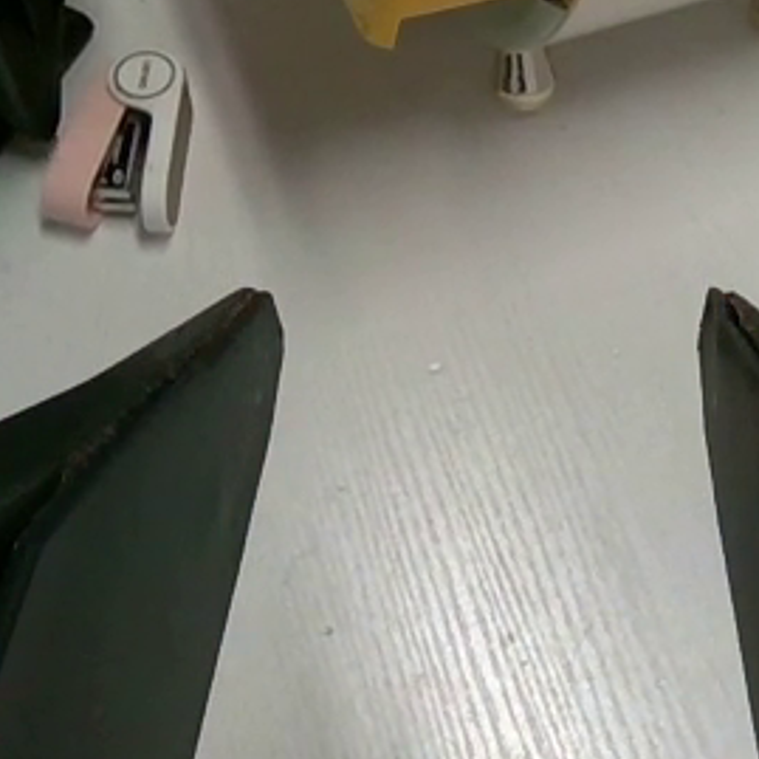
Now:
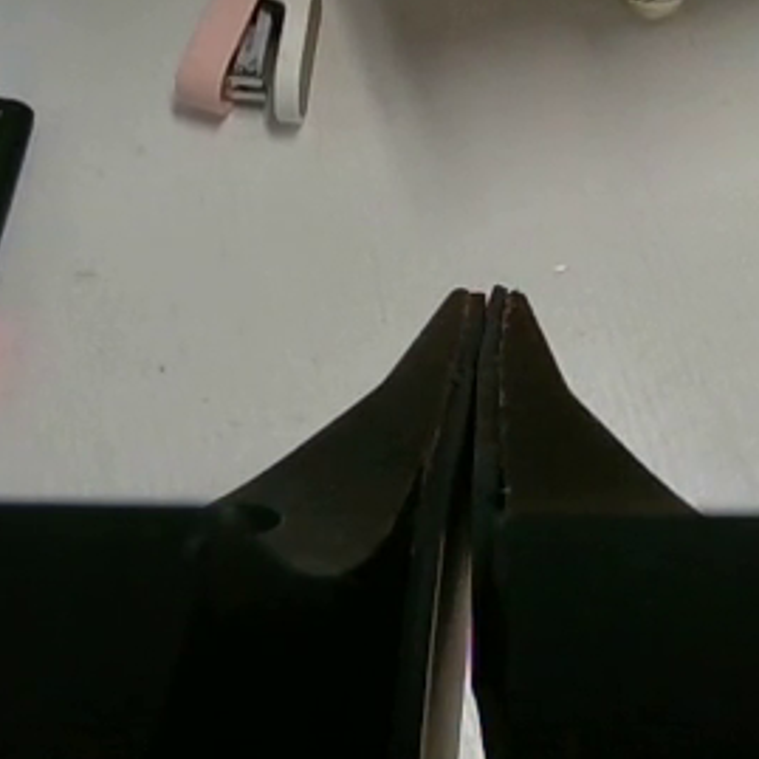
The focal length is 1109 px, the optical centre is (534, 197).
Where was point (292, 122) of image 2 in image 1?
[161, 231]
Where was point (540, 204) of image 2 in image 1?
[414, 303]
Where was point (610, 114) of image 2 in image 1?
[484, 208]
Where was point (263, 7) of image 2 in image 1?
[131, 116]
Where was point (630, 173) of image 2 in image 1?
[504, 267]
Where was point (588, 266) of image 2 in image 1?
[463, 364]
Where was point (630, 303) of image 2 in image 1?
[506, 399]
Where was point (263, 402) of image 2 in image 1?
hidden
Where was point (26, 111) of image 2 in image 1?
out of view
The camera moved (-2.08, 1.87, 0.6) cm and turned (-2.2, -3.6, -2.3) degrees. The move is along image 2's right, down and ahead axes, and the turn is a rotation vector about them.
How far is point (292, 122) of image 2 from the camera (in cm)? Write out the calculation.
Match in image 1: (161, 231)
Lens distortion: small
Corrected for the turn = (161, 231) rotated by (2.2, 3.6, 2.3) degrees = (237, 175)
Shift in x = 237 - 292 = -55 px
Pixels from centre = 237 - 534 = -297 px
Depth = (focal length * move right - pixels from centre * move ahead) / shift = (1109 * (-2.08) - (-297) * 0.6) / (-55) = (-2306.72 - (-178.2)) / (-55) = -2128.52 / (-55) = 38.7 cm
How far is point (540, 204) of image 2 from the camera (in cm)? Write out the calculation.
Match in image 1: (414, 303)
Lens distortion: small
Corrected for the turn = (414, 303) rotated by (2.2, 3.6, 2.3) degrees = (481, 256)
Shift in x = 481 - 540 = -59 px
Pixels from centre = 481 - 534 = -53 px
Depth = (focal length * move right - pixels from centre * move ahead) / shift = (1109 * (-2.08) - (-53) * 0.6) / (-59) = (-2306.72 - (-31.8)) / (-59) = -2274.92 / (-59) = 38.6 cm
